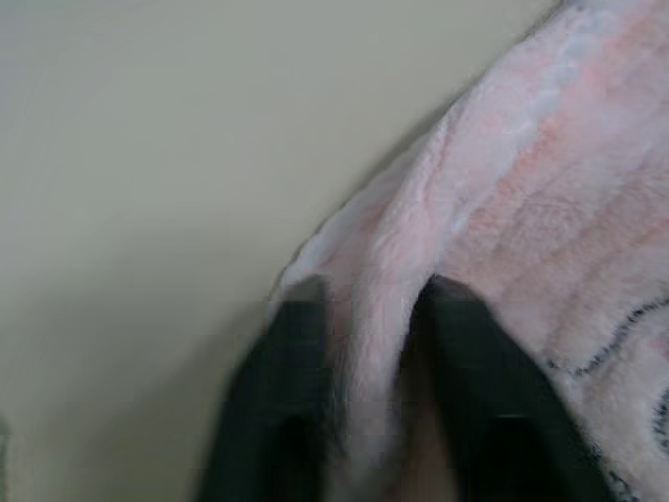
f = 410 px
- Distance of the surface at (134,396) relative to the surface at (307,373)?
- They're about 63 mm apart.
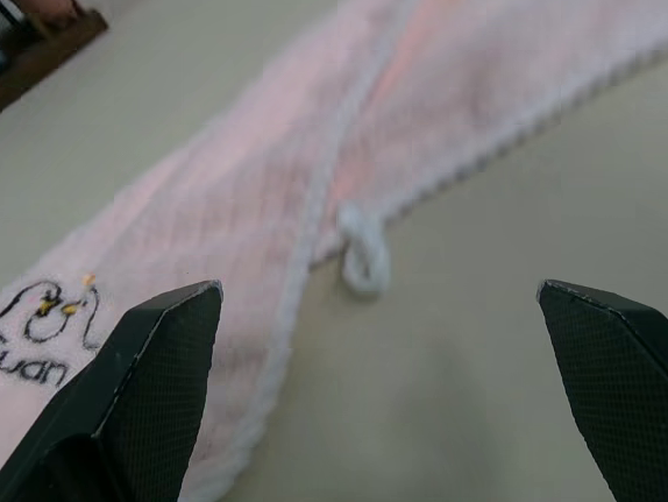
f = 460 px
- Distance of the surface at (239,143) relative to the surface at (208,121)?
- They're about 38 mm apart.
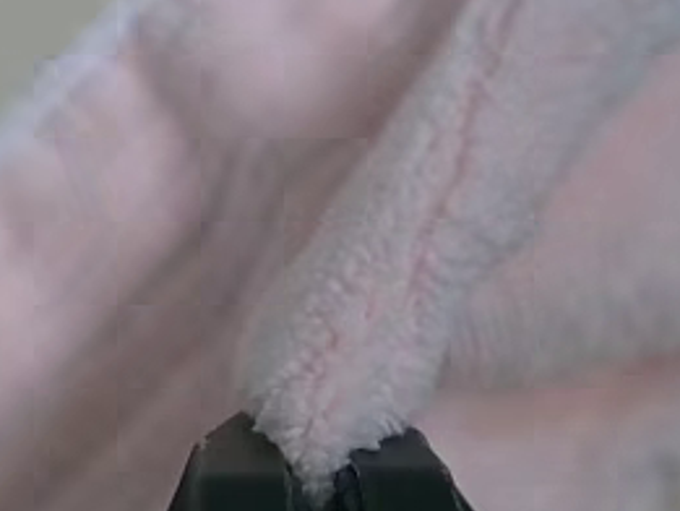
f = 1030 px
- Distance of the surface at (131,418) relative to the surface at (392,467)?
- They're about 89 mm apart.
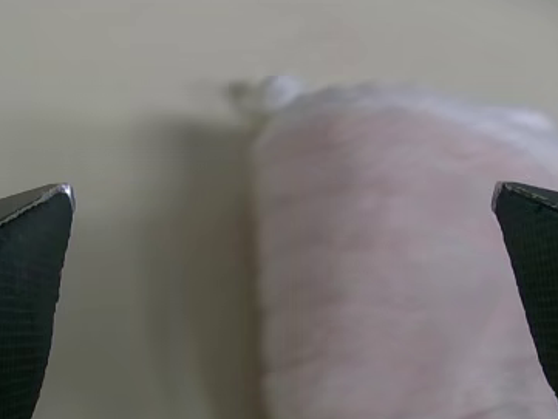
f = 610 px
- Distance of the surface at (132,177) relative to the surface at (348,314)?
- They're about 67 mm apart.
